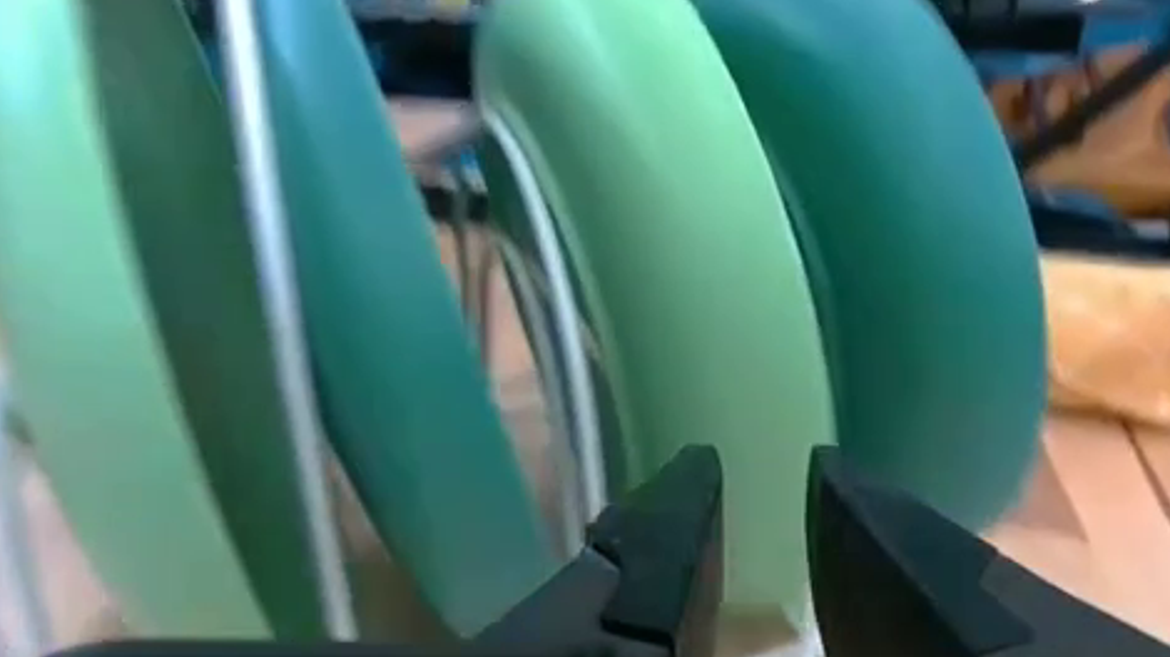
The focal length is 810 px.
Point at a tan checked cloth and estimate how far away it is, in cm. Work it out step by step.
Position in the image: (1126, 369)
Opposite edges: (1125, 265), (1125, 416)
Size in the image = 416 - 265 = 151 px
Actual size ≈ 8.5 cm
Depth = focal length × actual size / size in the image = 810 × 8.5 / 151 = 45.6 cm
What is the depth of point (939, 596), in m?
0.07
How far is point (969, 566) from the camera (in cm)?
7.0
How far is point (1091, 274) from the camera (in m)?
0.45
